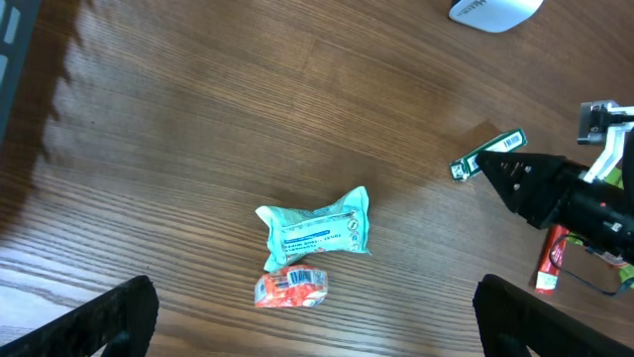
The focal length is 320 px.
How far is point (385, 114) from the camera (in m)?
0.387
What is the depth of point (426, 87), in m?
0.399
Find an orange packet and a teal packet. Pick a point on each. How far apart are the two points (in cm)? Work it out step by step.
Orange packet: at (293, 287), depth ≈ 33.0 cm
Teal packet: at (329, 228), depth ≈ 33.6 cm
Offset across the image ≈ 7.0 cm
Depth offset = 33.6 - 33.0 = 0.6 cm
Straight-line distance = sqrt(offset across the image^2 + depth offset^2) = sqrt(7.0^2 + 0.6^2) = 7.0 cm
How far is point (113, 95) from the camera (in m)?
0.307
